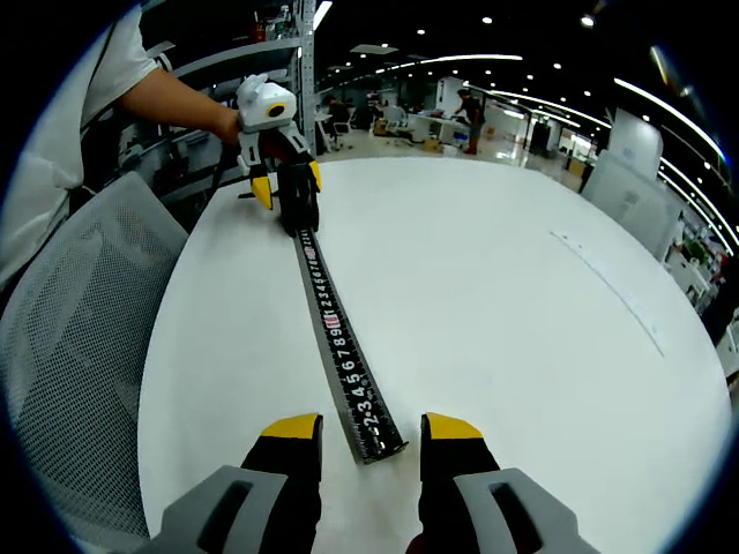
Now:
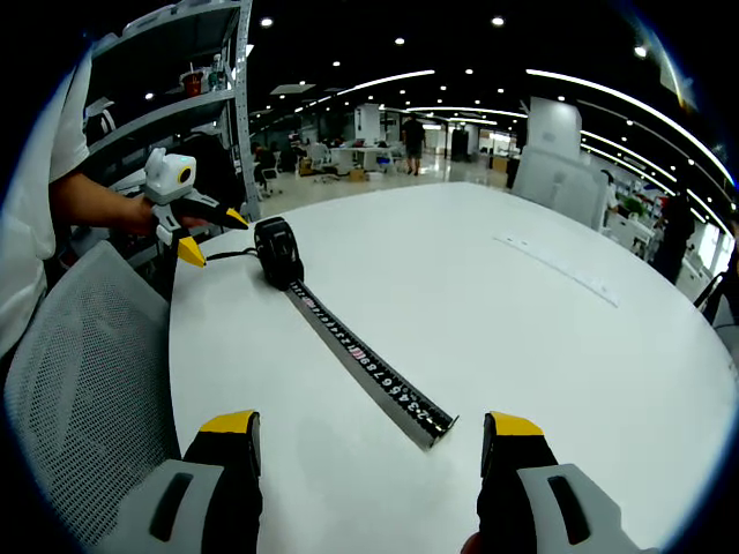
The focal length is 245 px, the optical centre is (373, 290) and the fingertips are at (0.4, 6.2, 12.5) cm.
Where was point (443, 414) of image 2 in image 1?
[394, 430]
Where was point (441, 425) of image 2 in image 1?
[387, 442]
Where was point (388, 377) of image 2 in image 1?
[352, 360]
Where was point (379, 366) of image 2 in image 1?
[348, 343]
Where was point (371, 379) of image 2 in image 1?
[331, 356]
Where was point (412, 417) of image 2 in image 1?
[356, 419]
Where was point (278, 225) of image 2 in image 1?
[300, 167]
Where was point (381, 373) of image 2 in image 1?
[347, 352]
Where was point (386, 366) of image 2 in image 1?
[356, 345]
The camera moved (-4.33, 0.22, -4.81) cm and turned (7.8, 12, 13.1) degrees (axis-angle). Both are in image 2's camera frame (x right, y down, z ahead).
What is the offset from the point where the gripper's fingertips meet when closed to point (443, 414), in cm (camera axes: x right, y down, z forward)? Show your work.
Same point in image 1: (394, 430)
Lens distortion: large, but it mostly cancels out here
Without the rotation = (394, 430) rotated by (-7.8, -12, -13.1) degrees = (380, 473)
Disparity in x = 380 - 443 = -63 px
Pixels from centre = 380 - 373 = 7 px
Depth = (focal length * move right - pixels from centre * move ahead) / disparity = (245 * (-4.33) - 7 * (-4.81)) / (-63) = (-1060.85 - (-33.67)) / (-63) = -1027.18 / (-63) = 16.3 cm
Right of the camera ~ 5.3 cm
Down from the camera ~ 9.3 cm
From the fingertips = (right, down, depth) - fingertips = (5.3, 9.3, 16.3) - (0.4, 6.2, 12.5) = (4.9, 3.1, 3.8) cm
Between the fingers? no
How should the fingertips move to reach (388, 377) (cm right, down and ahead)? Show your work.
Same point in image 1: (352, 360)
Lens distortion: small
Without the rotation = (352, 360) rotated by (-7.8, -12, -13.1) degrees = (319, 410)
Disparity in x = 319 - 388 = -69 px
Pixels from centre = 319 - 373 = -54 px
Depth = (focal length * move right - pixels from centre * move ahead) / disparity = (245 * (-4.33) - (-54) * (-4.81)) / (-69) = (-1060.85 - 259.74) / (-69) = -1320.59 / (-69) = 19.1 cm
Right of the camera ~ 1.2 cm
Down from the camera ~ 7.1 cm
From the fingertips = (right, down, depth) - fingertips = (1.2, 7.1, 19.1) - (0.4, 6.2, 12.5) = (0.8, 0.9, 6.6) cm
Between the fingers? no
